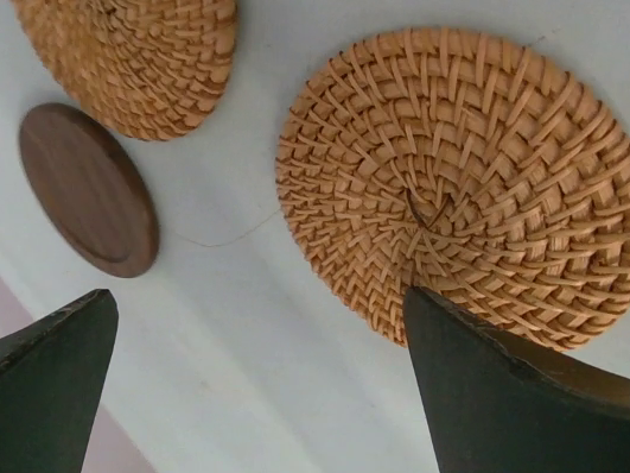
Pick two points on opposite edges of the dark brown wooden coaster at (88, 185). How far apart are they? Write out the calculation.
True size: about 8.7 cm
Edges: (35, 107), (144, 271)
Apparent size = sqrt((144 - 35)^2 + (271 - 107)^2) = 197 px
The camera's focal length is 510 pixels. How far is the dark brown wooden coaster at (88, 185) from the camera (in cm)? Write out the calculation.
Distance = focal length * true size / apparent size = 510 * 8.7 / 197 = 22.5 cm
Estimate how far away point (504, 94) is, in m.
0.114
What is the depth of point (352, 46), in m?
0.129
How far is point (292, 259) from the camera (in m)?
0.186
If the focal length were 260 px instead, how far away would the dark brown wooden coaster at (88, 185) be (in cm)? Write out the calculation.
Distance = focal length * true size / apparent size = 260 * 8.7 / 197 = 11.5 cm
